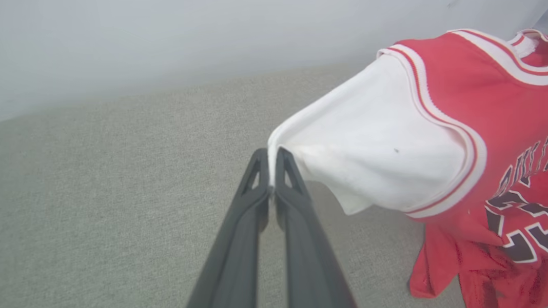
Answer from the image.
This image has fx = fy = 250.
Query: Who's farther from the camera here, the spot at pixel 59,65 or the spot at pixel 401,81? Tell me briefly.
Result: The spot at pixel 59,65 is further.
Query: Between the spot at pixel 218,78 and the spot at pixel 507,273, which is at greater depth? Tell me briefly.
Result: The spot at pixel 218,78, I'd say.
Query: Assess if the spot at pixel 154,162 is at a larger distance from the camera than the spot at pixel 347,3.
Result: No
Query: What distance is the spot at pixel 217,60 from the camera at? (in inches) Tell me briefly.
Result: About 22 inches.
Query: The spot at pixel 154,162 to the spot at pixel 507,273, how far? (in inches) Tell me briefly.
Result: Roughly 15 inches in a straight line.
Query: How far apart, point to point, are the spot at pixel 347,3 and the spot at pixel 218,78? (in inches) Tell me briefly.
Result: approx 14 inches
